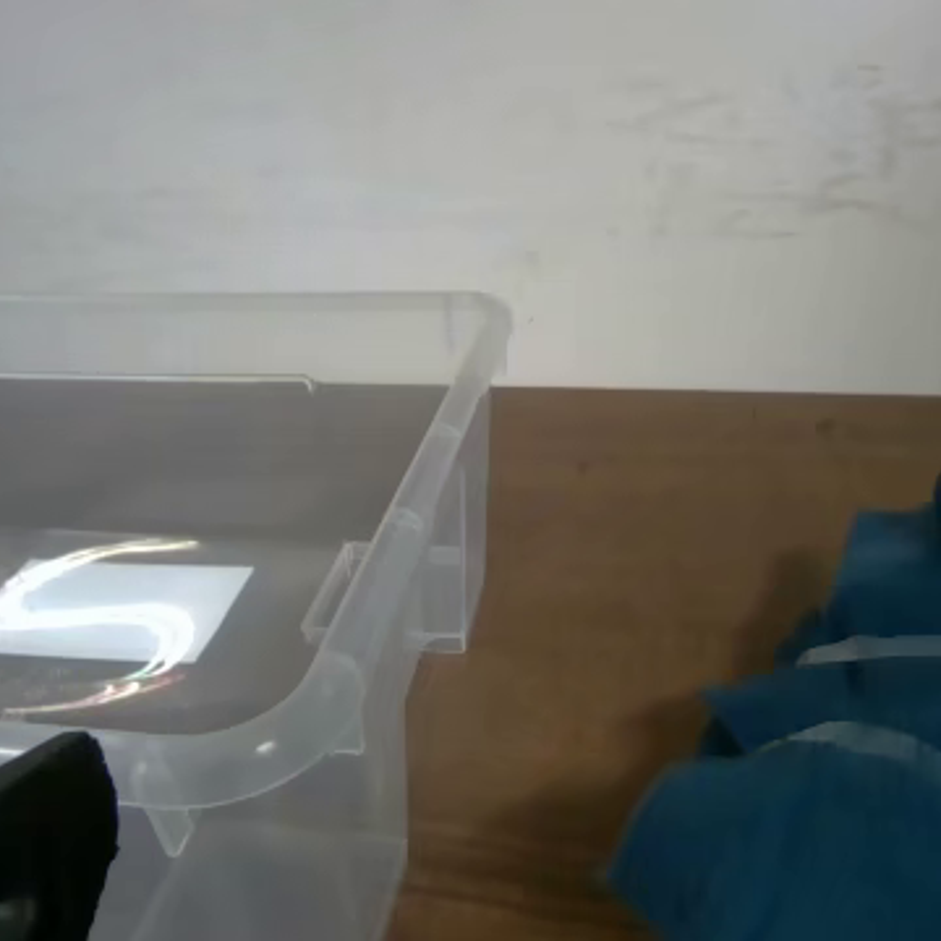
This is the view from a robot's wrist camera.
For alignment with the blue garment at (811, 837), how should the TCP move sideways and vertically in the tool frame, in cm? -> right 6.9 centimetres, down 9.0 centimetres
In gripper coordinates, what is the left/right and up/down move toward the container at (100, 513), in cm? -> left 22.8 centimetres, down 14.3 centimetres
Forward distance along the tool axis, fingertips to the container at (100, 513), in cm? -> 33.5 centimetres
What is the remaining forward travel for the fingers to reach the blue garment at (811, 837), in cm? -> 7.3 centimetres
